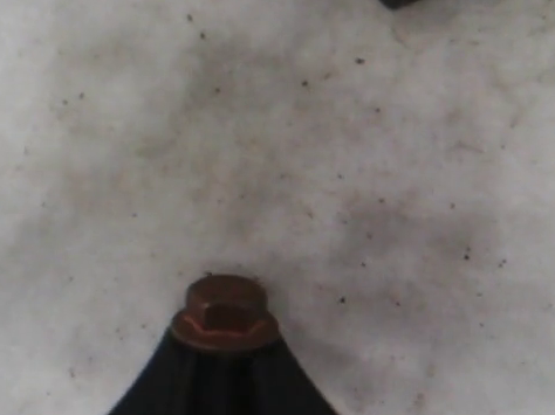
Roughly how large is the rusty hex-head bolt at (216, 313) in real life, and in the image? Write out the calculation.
Physical span ≈ 1.8 cm
Opposite edges: (178, 313), (269, 313)
Span in the image = 269 − 178 = 91 px
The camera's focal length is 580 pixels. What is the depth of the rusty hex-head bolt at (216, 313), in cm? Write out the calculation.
Depth = focal length × physical span ÷ span in the image = 580 × 1.8 ÷ 91 = 11.5 cm
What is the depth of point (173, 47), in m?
0.108
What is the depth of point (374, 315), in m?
0.119
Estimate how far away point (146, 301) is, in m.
0.118
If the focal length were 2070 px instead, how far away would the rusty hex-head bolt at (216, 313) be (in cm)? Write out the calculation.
Depth = focal length × physical span ÷ span in the image = 2070 × 1.8 ÷ 91 = 40.9 cm
